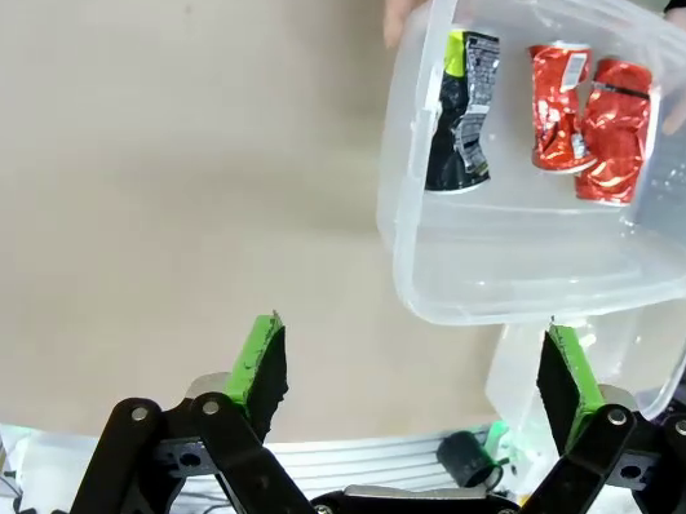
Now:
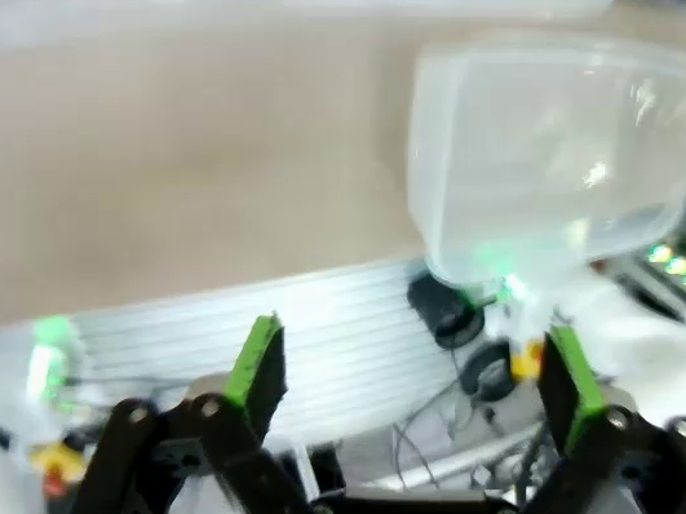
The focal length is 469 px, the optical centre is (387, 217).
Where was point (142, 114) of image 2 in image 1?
[321, 303]
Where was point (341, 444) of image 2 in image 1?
out of view
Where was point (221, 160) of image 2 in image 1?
[369, 347]
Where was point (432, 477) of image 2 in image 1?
out of view
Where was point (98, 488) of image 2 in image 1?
on the gripper
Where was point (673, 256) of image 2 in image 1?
hidden
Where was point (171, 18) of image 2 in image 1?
[362, 236]
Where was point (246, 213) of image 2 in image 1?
[373, 387]
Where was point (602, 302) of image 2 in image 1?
hidden
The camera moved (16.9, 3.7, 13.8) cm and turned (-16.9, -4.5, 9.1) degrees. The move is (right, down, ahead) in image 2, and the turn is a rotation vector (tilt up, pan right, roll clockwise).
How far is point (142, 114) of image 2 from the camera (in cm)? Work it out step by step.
In image 1: (321, 303)
Lens distortion: too large to triangulate
Estimated depth ~ 33.2 cm
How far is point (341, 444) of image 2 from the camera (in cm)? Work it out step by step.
In image 1: out of view, so can't triangulate
Estimated depth ~ 83.2 cm
